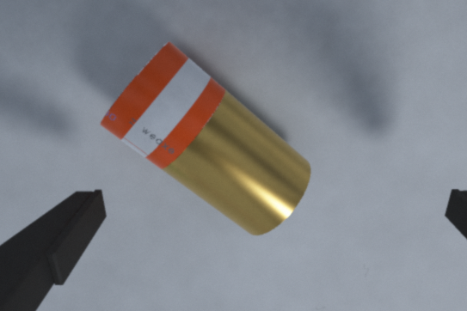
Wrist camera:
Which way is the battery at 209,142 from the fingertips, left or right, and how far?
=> 2.0 cm to the left
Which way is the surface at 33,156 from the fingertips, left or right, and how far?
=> 9.2 cm to the left
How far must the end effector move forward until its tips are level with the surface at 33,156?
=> ~3.2 cm
